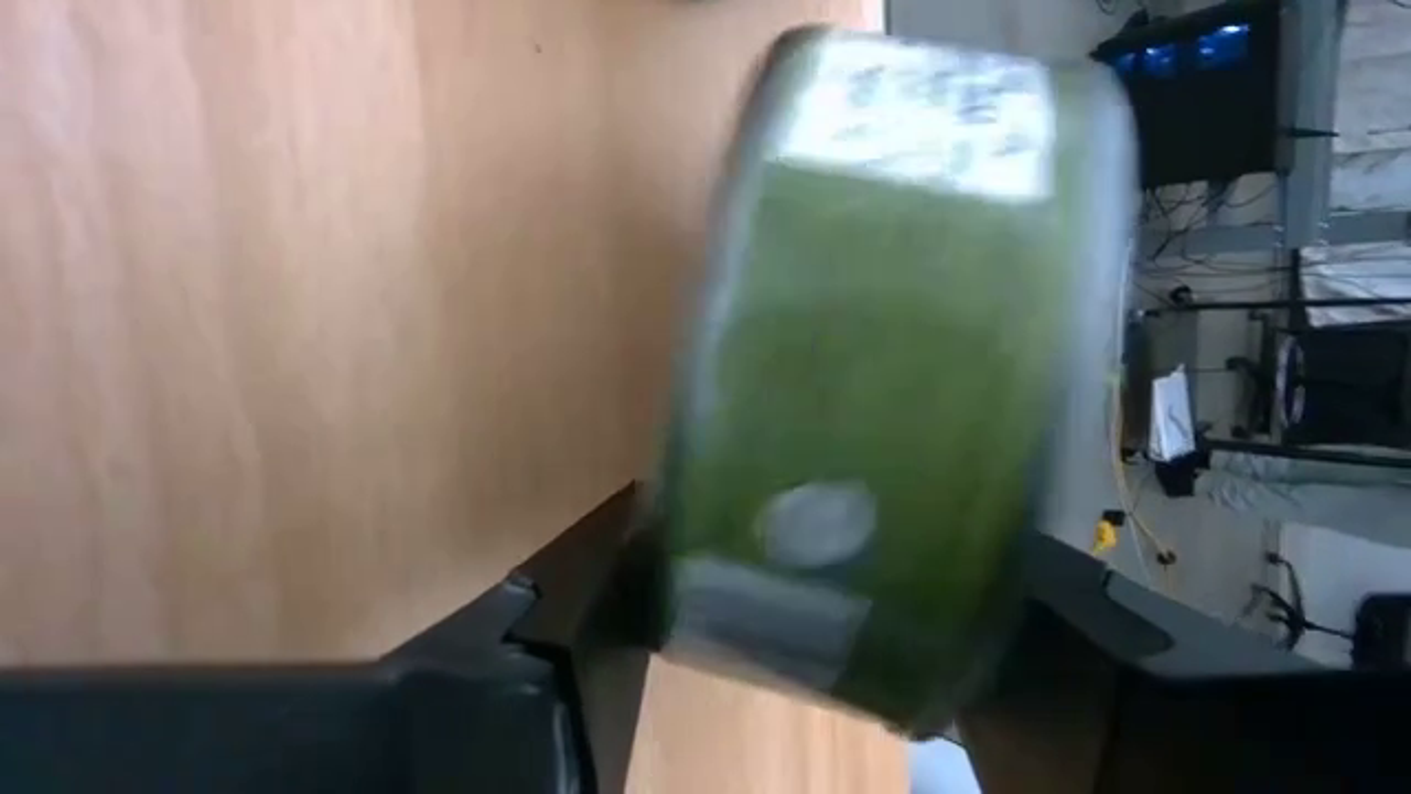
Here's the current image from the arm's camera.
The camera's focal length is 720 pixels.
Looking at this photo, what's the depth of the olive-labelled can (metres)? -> 0.070
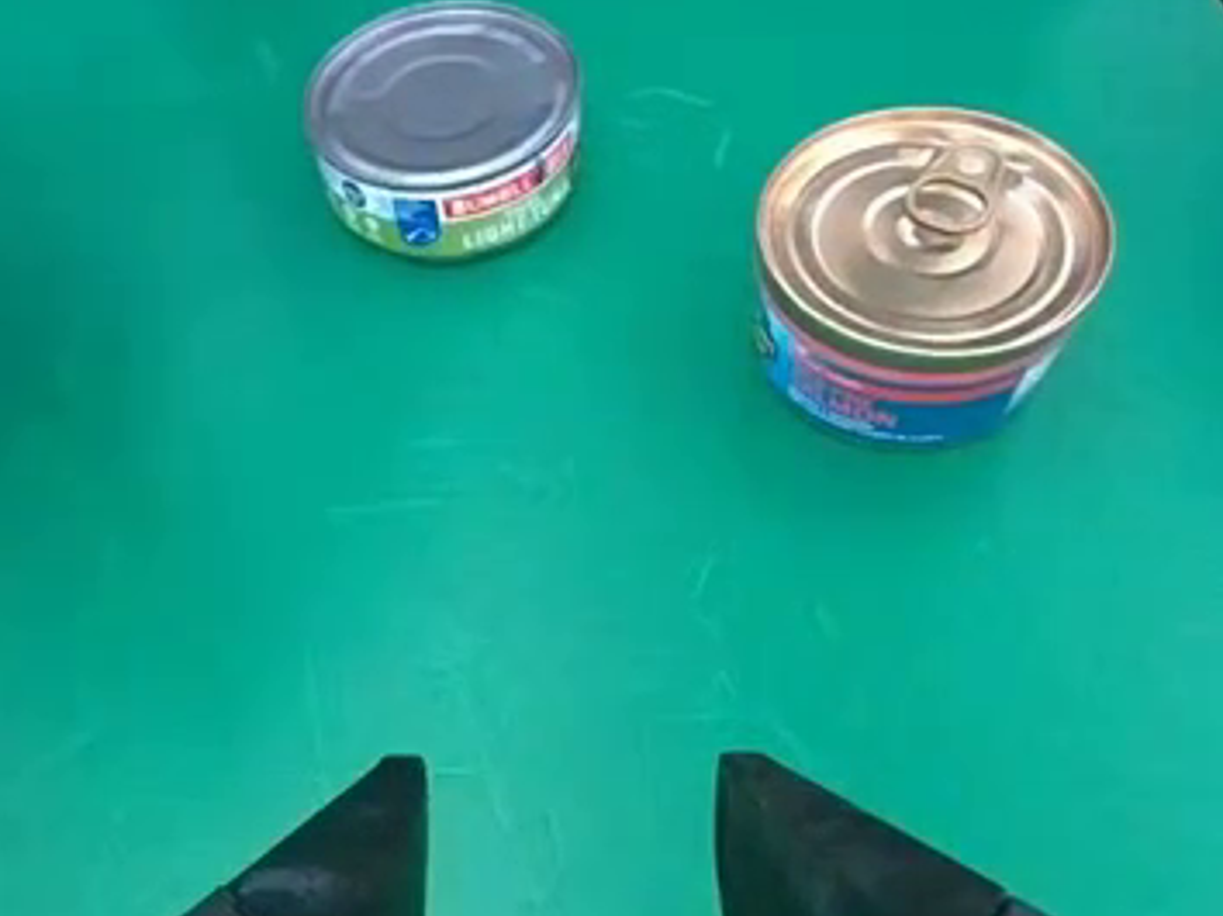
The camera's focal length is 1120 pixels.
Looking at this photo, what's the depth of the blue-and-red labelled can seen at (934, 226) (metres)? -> 0.277
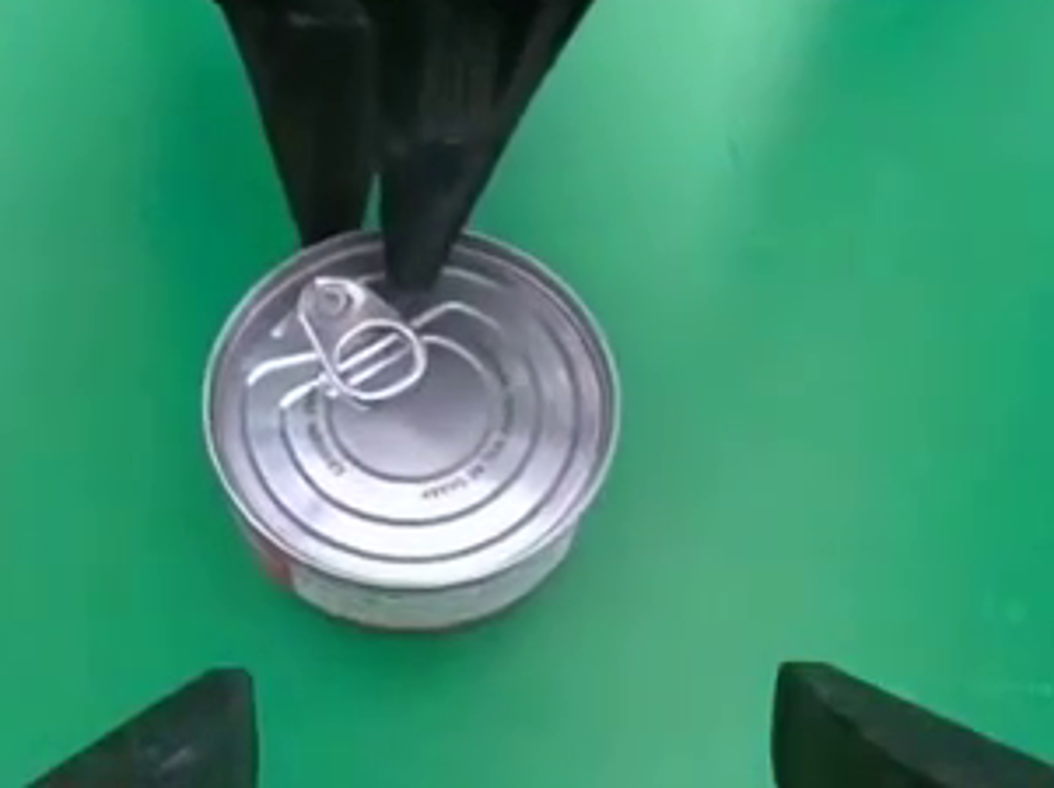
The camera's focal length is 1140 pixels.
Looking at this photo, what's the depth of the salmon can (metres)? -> 0.223
